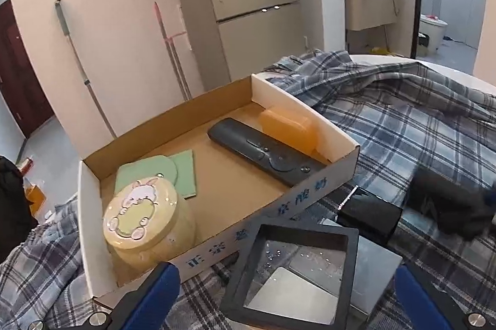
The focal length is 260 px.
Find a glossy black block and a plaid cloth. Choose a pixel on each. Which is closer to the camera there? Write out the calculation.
Glossy black block: pixel (368, 216), depth: about 17.5 cm
Plaid cloth: pixel (372, 131), depth: about 28.7 cm
Depths: 17.5 < 28.7
Answer: glossy black block
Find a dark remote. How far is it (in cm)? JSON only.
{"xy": [262, 153], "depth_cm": 25.1}
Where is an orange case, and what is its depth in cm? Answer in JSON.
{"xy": [288, 127], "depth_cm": 24.7}
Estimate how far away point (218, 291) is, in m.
0.174
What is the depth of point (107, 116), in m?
1.246
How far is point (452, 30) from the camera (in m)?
2.841
